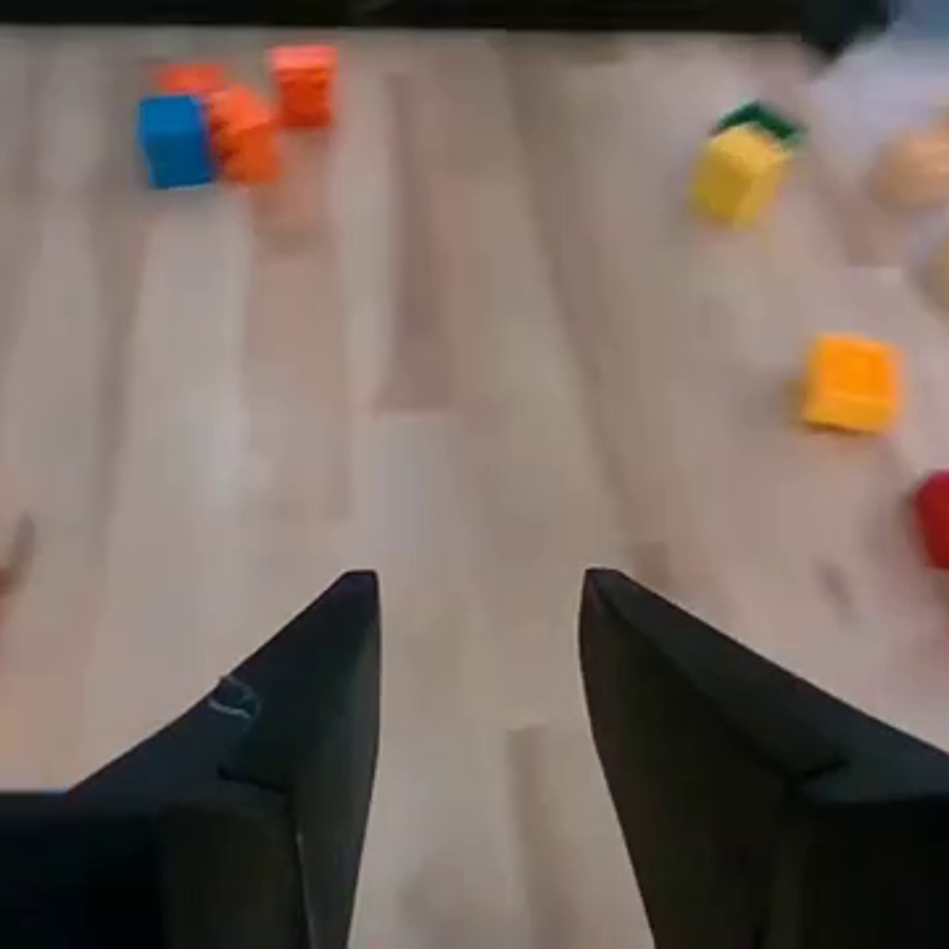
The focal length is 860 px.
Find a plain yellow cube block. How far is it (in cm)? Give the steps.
Pixel: (742, 167)
Opposite edges: (717, 216), (761, 129)
Span in the image = √((761 − 717)² + (216 − 129)²) = 97 px
Actual span ≈ 4.5 cm
Depth = focal length × actual span / span in the image = 860 × 4.5 / 97 = 39.9 cm
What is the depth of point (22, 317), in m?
0.358
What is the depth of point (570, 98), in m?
0.471
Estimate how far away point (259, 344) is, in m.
0.357
